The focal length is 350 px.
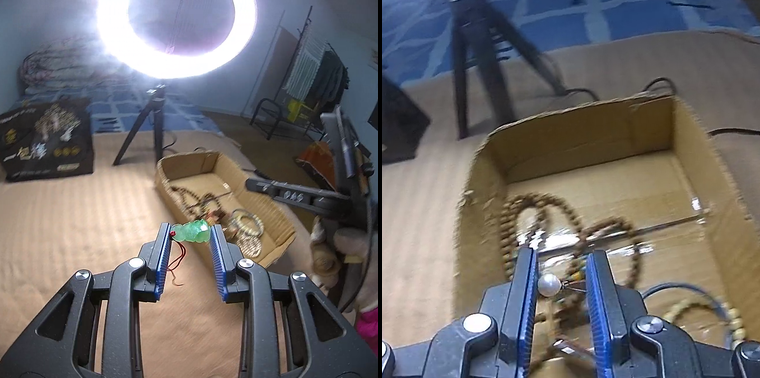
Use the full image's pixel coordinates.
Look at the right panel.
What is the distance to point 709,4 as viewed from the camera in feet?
1.620

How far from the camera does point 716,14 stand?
1.527ft

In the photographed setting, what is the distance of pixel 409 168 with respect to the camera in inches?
14.47

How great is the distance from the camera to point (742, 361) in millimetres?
69

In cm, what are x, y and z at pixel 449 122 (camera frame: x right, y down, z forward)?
(-15.1, -8.2, 40.3)

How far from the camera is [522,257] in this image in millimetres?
114

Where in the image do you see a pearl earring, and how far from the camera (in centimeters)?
(550, 286), 12.9 centimeters

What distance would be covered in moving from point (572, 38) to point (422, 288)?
1.321 feet

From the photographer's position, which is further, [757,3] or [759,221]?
[757,3]

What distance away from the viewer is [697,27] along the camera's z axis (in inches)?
17.61

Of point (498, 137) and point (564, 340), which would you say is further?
point (498, 137)

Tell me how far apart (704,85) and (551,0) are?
15.95 inches

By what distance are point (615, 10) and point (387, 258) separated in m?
0.505

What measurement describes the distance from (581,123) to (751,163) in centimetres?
15.9

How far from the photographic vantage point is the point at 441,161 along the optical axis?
1.187 feet

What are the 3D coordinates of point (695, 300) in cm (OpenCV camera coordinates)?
(8.6, 7.7, 21.9)

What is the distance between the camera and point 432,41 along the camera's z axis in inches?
23.47

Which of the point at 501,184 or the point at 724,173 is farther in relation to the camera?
the point at 501,184
